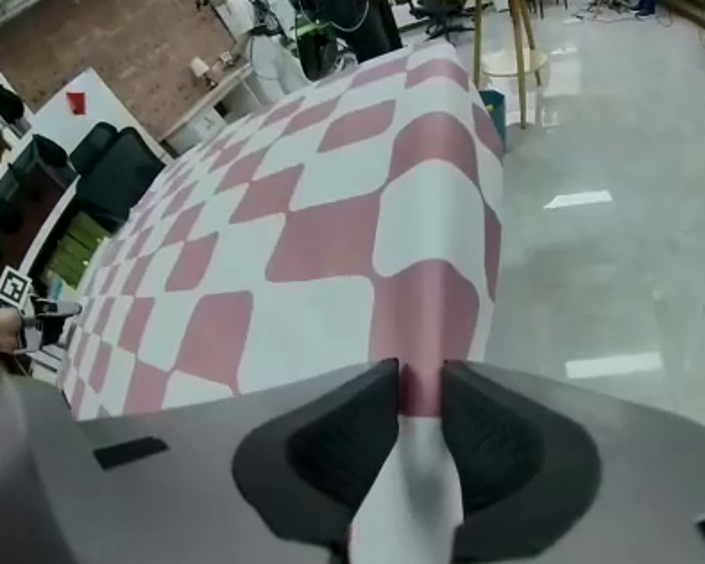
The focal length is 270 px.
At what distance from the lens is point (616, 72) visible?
1064 millimetres

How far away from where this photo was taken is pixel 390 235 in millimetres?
146

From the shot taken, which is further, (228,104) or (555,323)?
(228,104)

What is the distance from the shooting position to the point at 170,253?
13.93 inches

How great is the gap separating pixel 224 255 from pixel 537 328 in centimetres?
106.7

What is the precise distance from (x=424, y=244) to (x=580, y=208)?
4.410ft

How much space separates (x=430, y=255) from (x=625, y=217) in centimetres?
138.2

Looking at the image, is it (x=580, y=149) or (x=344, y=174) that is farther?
(x=580, y=149)

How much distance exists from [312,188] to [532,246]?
1.16 meters

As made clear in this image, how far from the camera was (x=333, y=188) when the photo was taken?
190 millimetres

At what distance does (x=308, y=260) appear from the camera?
0.595ft

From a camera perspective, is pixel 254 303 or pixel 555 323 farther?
pixel 555 323

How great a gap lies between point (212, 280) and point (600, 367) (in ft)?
3.79

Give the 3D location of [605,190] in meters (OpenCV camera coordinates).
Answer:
(1.212, -0.404, 0.909)

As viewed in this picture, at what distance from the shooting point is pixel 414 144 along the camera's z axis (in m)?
0.19

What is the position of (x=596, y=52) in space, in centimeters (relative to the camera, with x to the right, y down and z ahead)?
(206.2, -196.9, 123.1)

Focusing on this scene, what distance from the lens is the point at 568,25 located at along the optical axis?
1.56 metres

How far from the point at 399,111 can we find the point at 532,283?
1.04 metres

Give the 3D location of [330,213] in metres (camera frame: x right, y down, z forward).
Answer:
(-0.016, -0.045, 0.180)

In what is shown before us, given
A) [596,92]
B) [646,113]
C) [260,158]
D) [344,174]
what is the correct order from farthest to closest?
[596,92] > [646,113] > [260,158] > [344,174]

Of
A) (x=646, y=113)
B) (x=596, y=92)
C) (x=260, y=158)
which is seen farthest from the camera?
(x=596, y=92)

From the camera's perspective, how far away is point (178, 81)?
8.541 feet

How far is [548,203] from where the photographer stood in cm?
105.8
